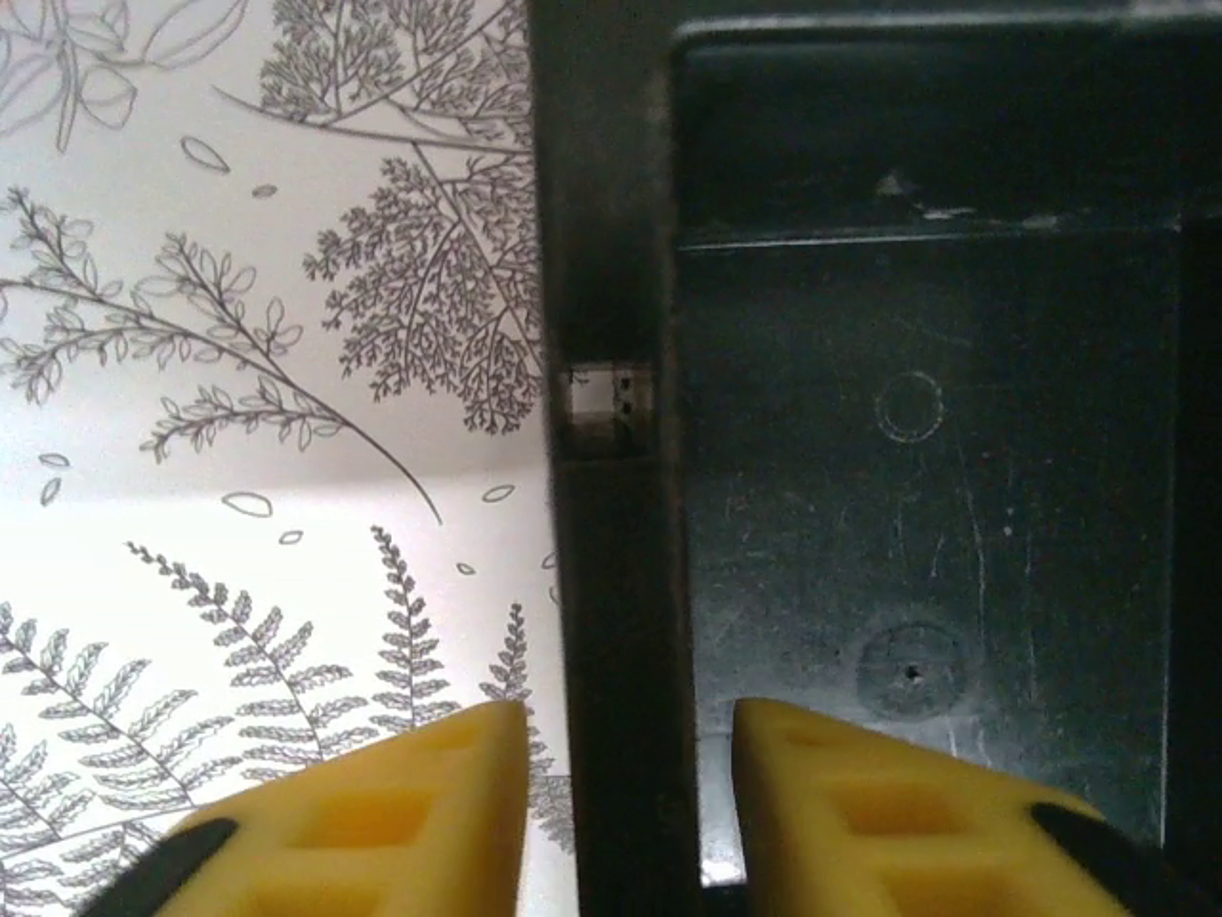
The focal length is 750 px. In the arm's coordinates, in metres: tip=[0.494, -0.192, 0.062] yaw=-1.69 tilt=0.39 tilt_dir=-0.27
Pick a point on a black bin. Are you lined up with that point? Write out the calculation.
Black bin: at (917, 497)
Going straight down, the gripper lands at: (631, 731)
Offset right in the picture ≈ 0.053 m
Offset up in the picture ≈ 0.025 m
Picture right, in the arm's axes = (cos(yaw), sin(yaw)) = (cos(-1.69), sin(-1.69)) = (-0.119, -0.993)
Picture up, in the arm's axes = (-sin(yaw), cos(yaw)) = (0.993, -0.119)
Move = offset right × picture right + offset up × picture up = 0.053 × (-0.119, -0.993) + 0.025 × (0.993, -0.119) = (0.019, -0.056) m
Goal = tip + move = (0.494, -0.192) + (0.019, -0.056) = (0.513, -0.248) m
Length of the move = √(0.019² + (-0.056)²) = 0.059 m
Lined up (within 0.02 m)? 0.059 ≥ 0.02, so no
